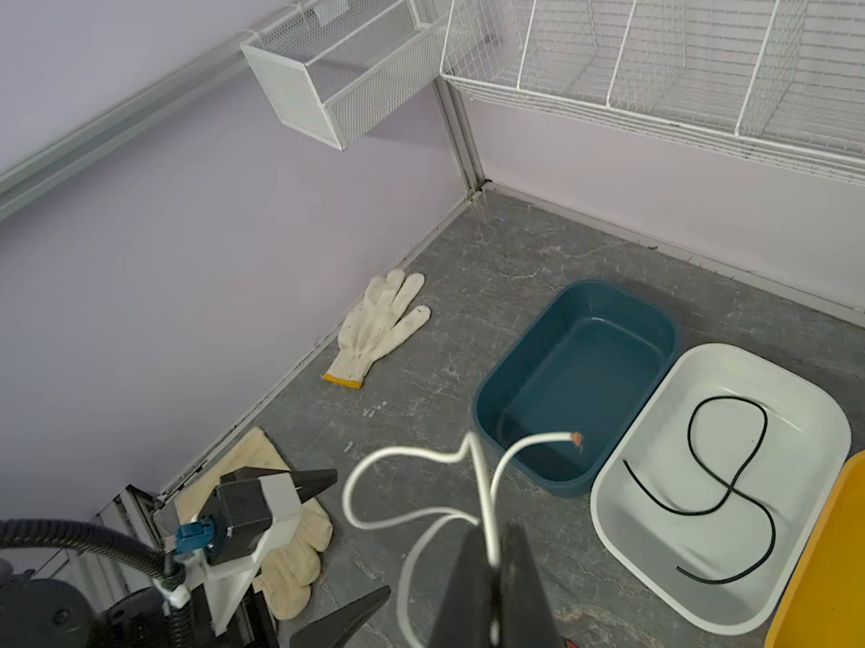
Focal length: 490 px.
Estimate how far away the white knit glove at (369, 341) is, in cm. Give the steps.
Real span ~ 20.8 cm
Opposite edges: (340, 384), (418, 273)
Apparent span = sqrt((418 - 340)**2 + (384 - 273)**2) = 136 px
Depth = focal length * real span / apparent span = 490 * 20.8 / 136 = 74.9 cm
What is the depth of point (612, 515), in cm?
48.3
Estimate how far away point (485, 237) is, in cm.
84.0
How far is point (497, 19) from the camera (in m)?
0.660
